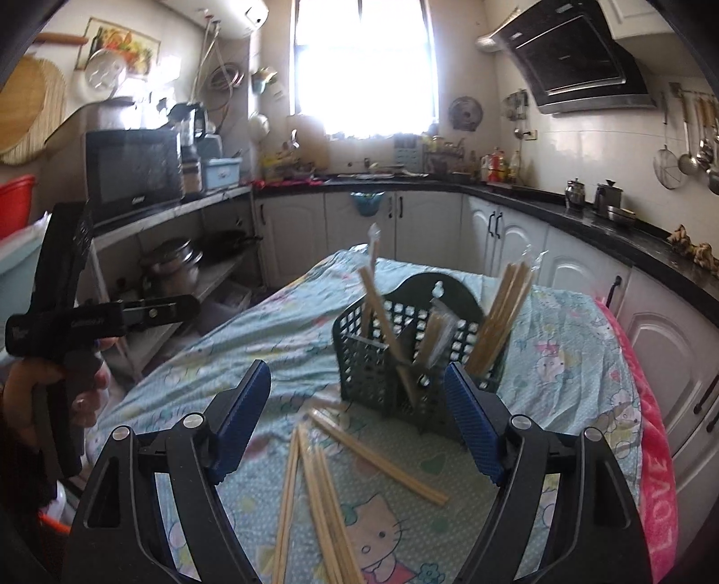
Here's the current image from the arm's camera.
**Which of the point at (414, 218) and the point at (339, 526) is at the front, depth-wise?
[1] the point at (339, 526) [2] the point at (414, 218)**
1

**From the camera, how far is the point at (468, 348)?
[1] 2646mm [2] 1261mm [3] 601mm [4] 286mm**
4

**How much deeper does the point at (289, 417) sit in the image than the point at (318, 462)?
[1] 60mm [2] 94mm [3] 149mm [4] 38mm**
1

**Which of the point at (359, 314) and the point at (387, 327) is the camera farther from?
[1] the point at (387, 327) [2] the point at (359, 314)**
2

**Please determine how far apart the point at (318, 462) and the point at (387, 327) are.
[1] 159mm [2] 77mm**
1

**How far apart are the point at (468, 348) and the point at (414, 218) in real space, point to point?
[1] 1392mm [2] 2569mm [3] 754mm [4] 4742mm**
1

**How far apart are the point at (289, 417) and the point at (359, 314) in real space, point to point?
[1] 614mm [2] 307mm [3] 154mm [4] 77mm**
3

